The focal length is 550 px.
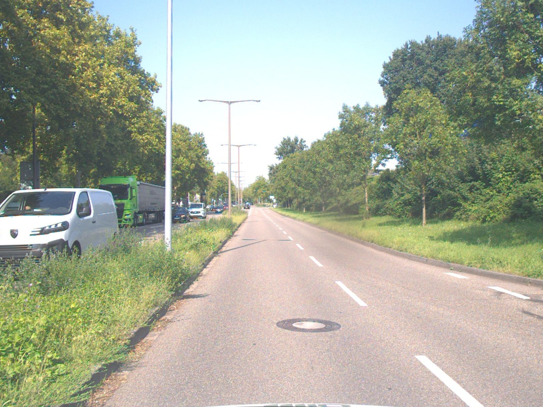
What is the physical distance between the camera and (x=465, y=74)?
50.2ft

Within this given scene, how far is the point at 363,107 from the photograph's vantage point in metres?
45.2

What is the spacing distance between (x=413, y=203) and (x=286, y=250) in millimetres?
19583

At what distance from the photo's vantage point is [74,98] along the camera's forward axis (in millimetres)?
27525

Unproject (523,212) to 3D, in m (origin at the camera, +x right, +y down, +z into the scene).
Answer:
(11.00, 0.38, 23.74)

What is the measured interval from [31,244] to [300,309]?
5.77 meters

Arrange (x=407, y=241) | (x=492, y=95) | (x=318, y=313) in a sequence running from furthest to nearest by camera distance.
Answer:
1. (x=407, y=241)
2. (x=492, y=95)
3. (x=318, y=313)

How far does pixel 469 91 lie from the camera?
1602cm

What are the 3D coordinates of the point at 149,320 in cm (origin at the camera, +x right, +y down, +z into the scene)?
(-151, 139, 686)

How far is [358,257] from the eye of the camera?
60.3ft

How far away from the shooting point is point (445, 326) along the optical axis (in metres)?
7.58

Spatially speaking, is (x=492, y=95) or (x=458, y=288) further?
(x=492, y=95)

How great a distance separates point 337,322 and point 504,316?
2.73 metres

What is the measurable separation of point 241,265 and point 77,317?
31.0 feet

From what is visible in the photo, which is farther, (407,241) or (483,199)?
(483,199)

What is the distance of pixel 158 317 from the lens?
23.7ft

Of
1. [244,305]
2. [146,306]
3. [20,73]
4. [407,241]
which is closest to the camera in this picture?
[146,306]

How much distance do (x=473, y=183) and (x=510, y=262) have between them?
1842 centimetres

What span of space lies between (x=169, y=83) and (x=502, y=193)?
2082 cm

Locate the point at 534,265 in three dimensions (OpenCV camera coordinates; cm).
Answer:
(627, 141, 1301)

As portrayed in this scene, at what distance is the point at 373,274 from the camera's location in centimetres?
1354

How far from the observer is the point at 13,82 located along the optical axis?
84.4 ft

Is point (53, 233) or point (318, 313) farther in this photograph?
point (53, 233)
